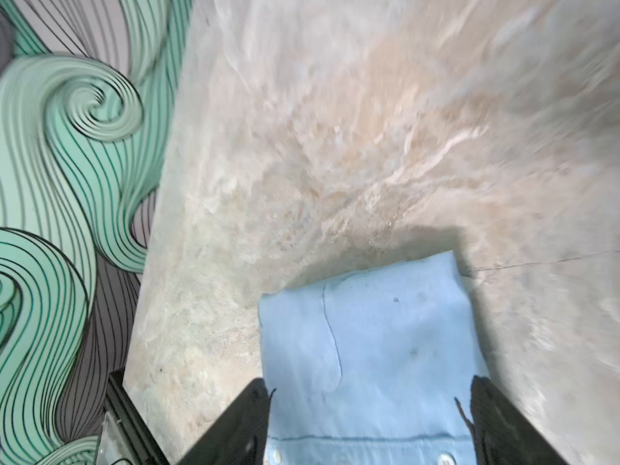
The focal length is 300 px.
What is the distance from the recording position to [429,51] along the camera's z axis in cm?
24.1

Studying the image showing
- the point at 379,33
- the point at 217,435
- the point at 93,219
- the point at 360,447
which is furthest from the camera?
the point at 93,219

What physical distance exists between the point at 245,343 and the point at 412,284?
257mm

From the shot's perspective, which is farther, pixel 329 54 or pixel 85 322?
pixel 85 322

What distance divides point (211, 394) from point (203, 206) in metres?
0.25

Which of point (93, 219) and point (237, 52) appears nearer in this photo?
point (237, 52)

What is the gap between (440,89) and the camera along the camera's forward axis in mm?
232

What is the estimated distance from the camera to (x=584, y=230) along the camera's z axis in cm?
16.0

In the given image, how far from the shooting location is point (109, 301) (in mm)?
662

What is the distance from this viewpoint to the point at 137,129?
23.92 inches

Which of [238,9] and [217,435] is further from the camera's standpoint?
[238,9]

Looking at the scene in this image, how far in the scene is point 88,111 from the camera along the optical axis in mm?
561

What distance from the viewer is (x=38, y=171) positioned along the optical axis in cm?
54.8

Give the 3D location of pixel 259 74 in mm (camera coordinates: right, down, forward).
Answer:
(-63, -196, 410)

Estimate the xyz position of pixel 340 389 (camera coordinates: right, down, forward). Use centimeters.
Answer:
(2.6, 11.7, 24.1)

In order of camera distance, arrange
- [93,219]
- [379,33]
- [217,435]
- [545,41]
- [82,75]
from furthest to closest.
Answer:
[93,219], [82,75], [379,33], [545,41], [217,435]

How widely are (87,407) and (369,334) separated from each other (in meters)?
0.71

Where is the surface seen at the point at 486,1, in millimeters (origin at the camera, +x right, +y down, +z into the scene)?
(138, -171, 209)

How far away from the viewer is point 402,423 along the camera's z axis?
0.21m

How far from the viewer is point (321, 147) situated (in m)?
0.32

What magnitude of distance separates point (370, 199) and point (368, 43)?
0.15m

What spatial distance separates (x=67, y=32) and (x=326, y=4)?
41.8cm

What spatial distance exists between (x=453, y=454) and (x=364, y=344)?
86mm
